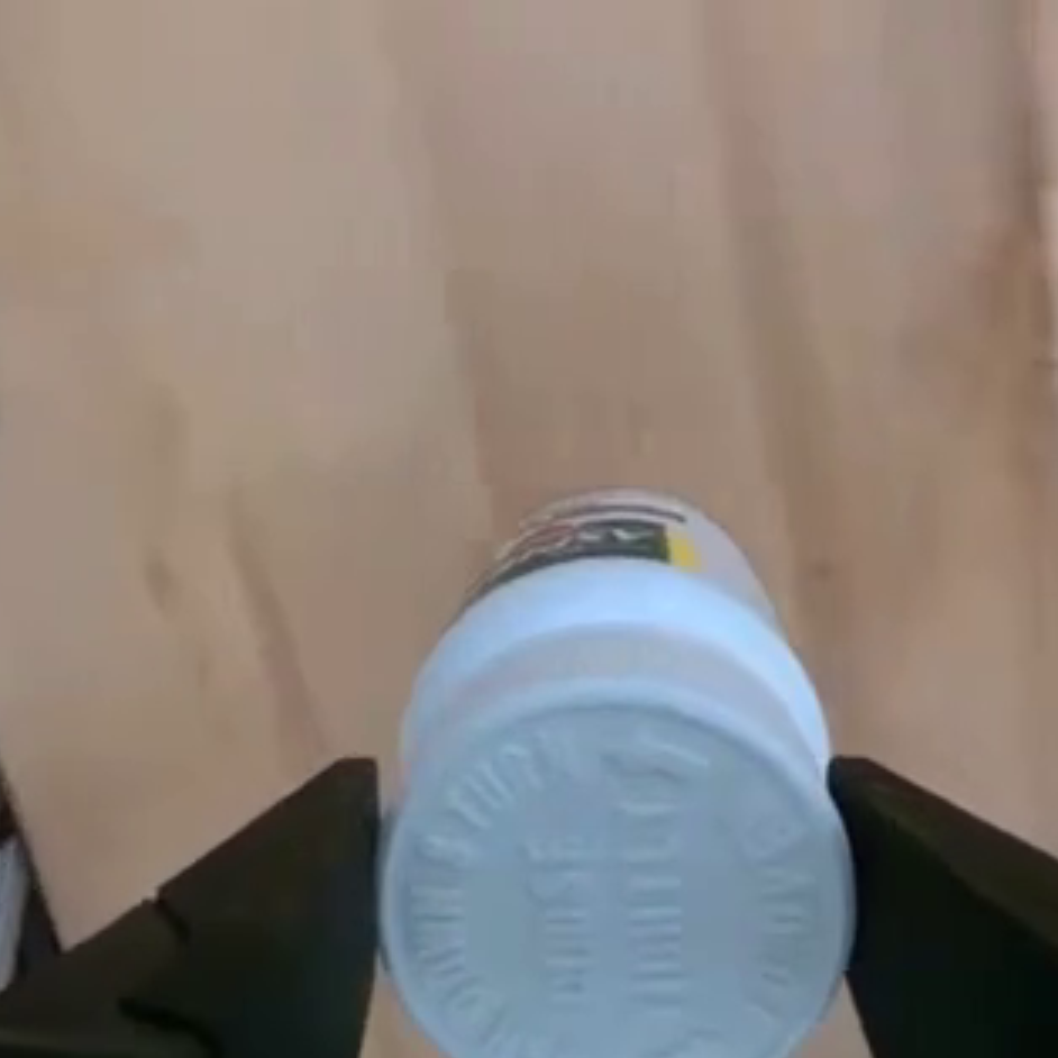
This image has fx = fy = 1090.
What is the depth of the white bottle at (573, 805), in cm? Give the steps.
Physical span ≈ 3.6 cm
Opposite edges: (399, 805), (830, 805)
Span in the image = 830 - 399 = 431 px
Depth = focal length * physical span / span in the image = 1090 * 3.6 / 431 = 9.1 cm
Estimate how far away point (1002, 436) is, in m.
0.169
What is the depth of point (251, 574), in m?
0.189
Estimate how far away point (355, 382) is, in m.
0.179
